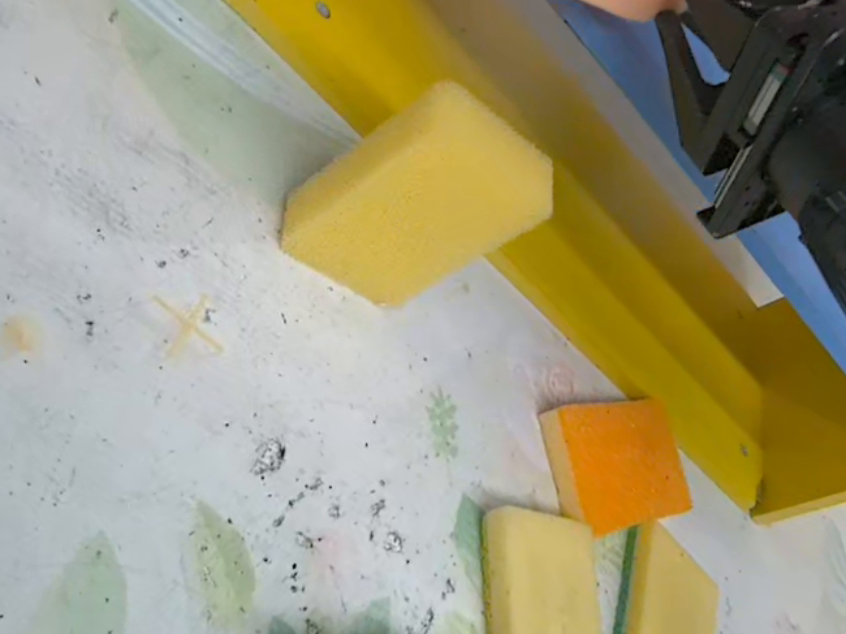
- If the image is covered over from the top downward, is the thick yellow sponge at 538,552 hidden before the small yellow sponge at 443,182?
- No.
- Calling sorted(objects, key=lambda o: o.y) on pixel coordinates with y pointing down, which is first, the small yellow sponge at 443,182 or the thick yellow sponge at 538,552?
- The small yellow sponge.
